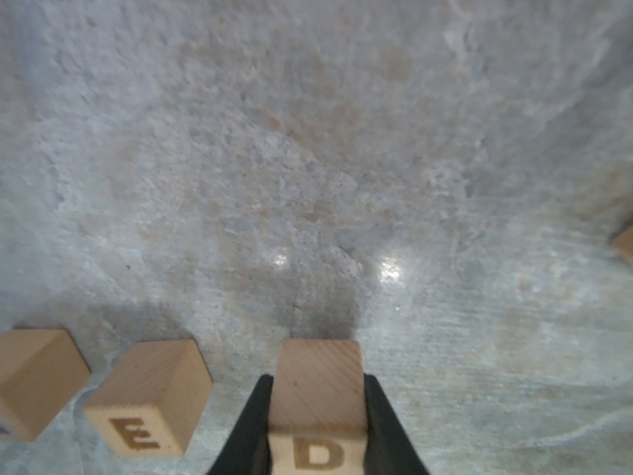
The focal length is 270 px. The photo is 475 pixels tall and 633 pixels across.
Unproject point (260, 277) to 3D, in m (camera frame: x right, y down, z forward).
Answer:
(-0.021, 0.014, 0.104)

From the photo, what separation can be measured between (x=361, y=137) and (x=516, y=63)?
4.4cm

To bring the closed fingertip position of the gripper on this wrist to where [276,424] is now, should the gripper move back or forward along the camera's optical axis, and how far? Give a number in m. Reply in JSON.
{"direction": "back", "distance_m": 0.019}

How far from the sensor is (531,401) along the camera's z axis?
0.392ft

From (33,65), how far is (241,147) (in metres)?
0.062

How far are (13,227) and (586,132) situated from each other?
0.195 m

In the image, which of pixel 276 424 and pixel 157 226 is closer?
pixel 276 424

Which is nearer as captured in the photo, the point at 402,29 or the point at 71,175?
the point at 402,29

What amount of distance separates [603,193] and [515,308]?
0.045 meters

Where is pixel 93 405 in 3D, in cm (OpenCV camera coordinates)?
(-8.0, 5.7, 10.0)

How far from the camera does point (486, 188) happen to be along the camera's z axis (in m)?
0.082

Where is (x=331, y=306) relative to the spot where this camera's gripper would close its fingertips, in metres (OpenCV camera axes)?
(0.001, -0.025, 0.012)

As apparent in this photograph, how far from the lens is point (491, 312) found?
0.101 meters

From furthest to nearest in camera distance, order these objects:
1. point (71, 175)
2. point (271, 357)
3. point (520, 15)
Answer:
point (271, 357) > point (71, 175) > point (520, 15)

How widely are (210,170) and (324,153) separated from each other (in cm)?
3.7

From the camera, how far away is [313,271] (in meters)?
0.101

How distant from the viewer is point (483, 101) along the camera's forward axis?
72 mm

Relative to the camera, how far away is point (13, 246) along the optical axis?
0.109 m

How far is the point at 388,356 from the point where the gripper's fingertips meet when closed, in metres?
0.034

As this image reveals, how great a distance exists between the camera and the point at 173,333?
121 mm

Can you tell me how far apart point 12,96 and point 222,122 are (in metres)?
0.064

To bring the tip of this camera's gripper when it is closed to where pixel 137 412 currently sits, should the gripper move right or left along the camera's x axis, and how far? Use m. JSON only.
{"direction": "left", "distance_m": 0.068}

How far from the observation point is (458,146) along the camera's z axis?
77 millimetres

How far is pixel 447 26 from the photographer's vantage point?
0.066 meters

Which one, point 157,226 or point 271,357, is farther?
point 271,357

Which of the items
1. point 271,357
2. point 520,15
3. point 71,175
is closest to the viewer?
point 520,15

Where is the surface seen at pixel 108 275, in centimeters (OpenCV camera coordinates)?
(-8.3, 1.4, 11.0)
